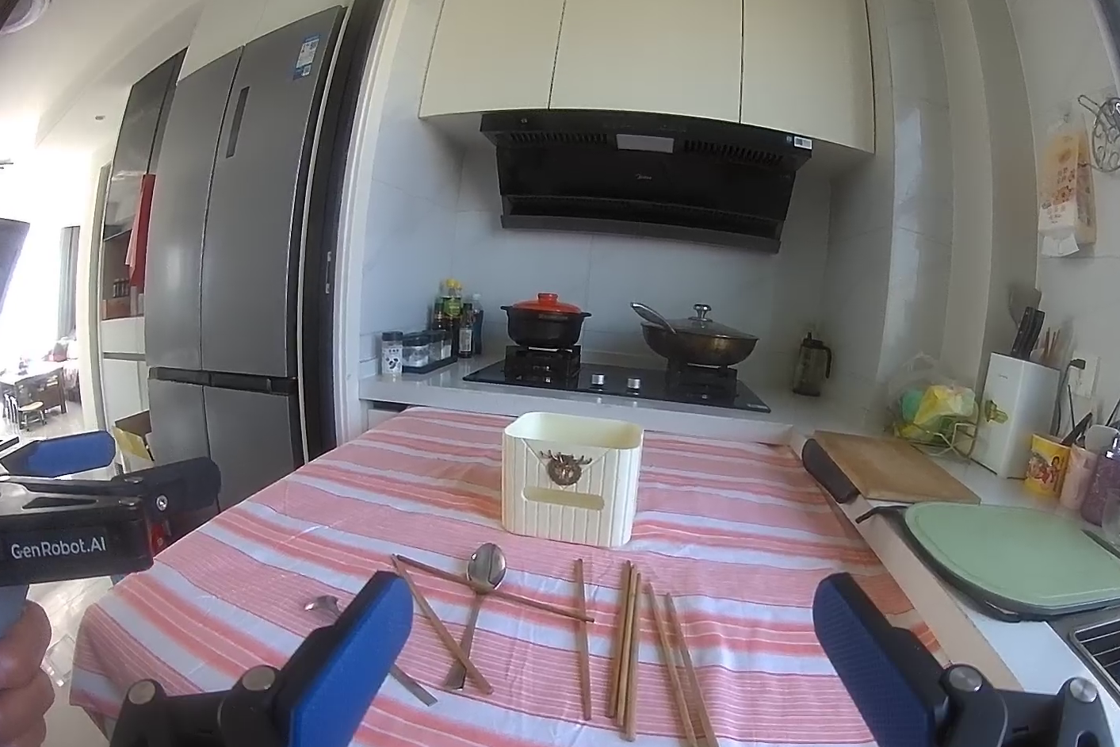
- Before I do anything, I need to know how wide the cream utensil holder seen at 568,473 is. [inches]
- 6.2 inches
- Please report the distance between the lens and the large metal spoon seen at 484,569. [inches]
- 18.5 inches
- In this picture, how far from the camera is the wooden cutting board seen at 881,466, in inches?
- 27.8 inches
